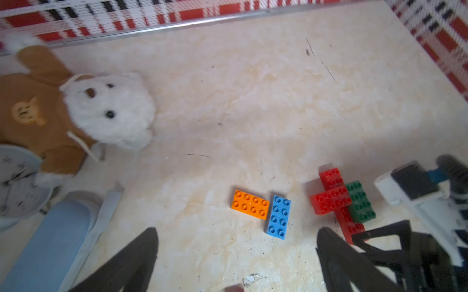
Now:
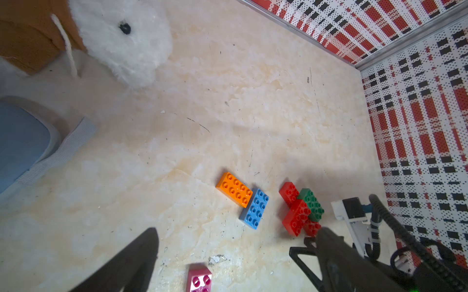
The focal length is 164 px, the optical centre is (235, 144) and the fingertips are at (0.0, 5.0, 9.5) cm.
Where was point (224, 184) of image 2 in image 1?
[235, 203]
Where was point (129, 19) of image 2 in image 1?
[109, 107]
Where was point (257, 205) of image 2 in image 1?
[278, 213]
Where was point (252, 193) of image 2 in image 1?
[269, 202]
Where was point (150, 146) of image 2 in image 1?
[163, 191]
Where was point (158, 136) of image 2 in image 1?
[168, 180]
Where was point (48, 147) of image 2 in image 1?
[91, 220]
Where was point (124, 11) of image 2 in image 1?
[102, 104]
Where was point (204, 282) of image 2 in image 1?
out of view
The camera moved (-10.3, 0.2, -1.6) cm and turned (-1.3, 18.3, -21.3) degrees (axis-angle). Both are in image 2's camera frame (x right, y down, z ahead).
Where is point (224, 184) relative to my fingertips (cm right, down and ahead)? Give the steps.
Same point in image 1: (235, 203)
Lens distortion: small
With the camera's turn undone = (235, 203) rotated by (1.3, -18.3, 21.3) degrees = (159, 189)
Parallax in x = 159 - 224 = -65 px
Pixels from centre = 159 - 235 = -76 px
Depth = (focal length × move right - pixels from centre × move ahead) / parallax = (164 × (-10.3) - (-76) × (-1.6)) / (-65) = (-1689.2 - 121.6) / (-65) = -1810.8 / (-65) = 27.9 cm
Right of the camera ≈ -1.8 cm
Down from the camera ≈ 6.5 cm
From the fingertips = (right, down, depth) - fingertips = (-1.8, 6.5, 27.9) - (0.0, 5.0, 9.5) = (-1.8, 1.5, 18.4) cm
Between the fingers? no
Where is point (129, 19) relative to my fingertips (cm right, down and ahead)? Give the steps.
Same point in image 1: (109, 107)
Lens distortion: small
With the camera's turn undone = (109, 107) rotated by (1.3, -18.3, 21.3) degrees = (30, 16)
Parallax in x = 30 - 129 = -99 px
Pixels from centre = 30 - 235 = -205 px
Depth = (focal length × move right - pixels from centre × move ahead) / parallax = (164 × (-10.3) - (-205) × (-1.6)) / (-99) = (-1689.2 - 328) / (-99) = -2017.2 / (-99) = 20.4 cm
Right of the camera ≈ -13.2 cm
Down from the camera ≈ -14.6 cm
From the fingertips = (right, down, depth) - fingertips = (-13.2, -14.6, 20.4) - (0.0, 5.0, 9.5) = (-13.2, -19.6, 10.9) cm
Between the fingers? no
